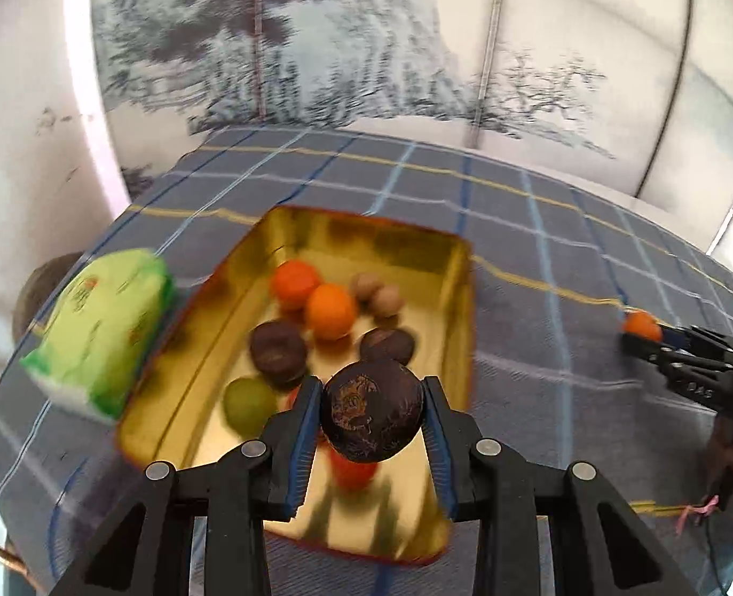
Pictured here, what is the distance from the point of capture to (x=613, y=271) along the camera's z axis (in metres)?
0.332

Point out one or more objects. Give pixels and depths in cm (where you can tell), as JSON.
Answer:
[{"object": "green fruit", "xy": [251, 405], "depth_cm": 16.9}, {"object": "gold-lined red tin", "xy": [458, 286]}, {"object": "green packet", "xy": [101, 334], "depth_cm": 16.6}, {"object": "dark brown wrinkled fruit", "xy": [372, 416], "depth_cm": 9.9}]

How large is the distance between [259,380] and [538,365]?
208 millimetres

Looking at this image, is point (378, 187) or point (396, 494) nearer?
point (396, 494)

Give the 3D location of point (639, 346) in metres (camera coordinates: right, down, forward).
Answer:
(0.223, 0.039, 0.199)

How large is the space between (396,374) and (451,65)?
27.90 inches

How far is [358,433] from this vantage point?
0.321 feet

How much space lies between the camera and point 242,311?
0.256 m

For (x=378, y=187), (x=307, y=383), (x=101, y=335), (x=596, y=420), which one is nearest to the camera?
(x=307, y=383)

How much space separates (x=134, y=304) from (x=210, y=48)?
66.9 cm

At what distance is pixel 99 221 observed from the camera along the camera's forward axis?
2.504 feet

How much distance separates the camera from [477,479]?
67mm

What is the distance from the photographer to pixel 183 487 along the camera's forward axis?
0.205ft

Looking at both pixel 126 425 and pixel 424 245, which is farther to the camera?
pixel 424 245

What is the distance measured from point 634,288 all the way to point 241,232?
0.476 metres

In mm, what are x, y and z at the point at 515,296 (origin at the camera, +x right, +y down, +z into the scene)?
(141, -2, 288)

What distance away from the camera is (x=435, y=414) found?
9.3cm

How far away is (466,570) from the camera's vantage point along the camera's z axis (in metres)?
0.132
